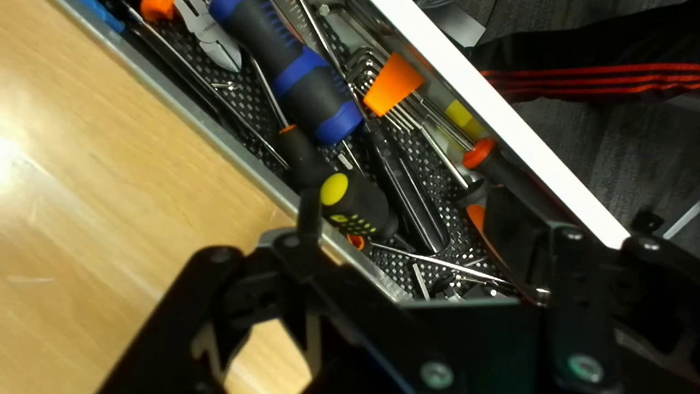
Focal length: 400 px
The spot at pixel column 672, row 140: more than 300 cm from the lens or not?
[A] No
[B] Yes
[A] No
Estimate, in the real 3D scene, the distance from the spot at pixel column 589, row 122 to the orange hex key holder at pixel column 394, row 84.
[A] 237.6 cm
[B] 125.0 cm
[B] 125.0 cm
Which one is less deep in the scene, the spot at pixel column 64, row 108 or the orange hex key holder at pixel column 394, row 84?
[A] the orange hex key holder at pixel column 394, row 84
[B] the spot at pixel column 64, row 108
[B] the spot at pixel column 64, row 108
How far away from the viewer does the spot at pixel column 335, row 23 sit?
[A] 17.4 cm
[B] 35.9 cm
[B] 35.9 cm
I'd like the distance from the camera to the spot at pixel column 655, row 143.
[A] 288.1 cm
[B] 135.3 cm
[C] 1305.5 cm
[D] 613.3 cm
[B] 135.3 cm
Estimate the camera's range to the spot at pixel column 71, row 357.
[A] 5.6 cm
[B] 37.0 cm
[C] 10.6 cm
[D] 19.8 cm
[D] 19.8 cm
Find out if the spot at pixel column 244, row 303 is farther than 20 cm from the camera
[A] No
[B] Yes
[A] No
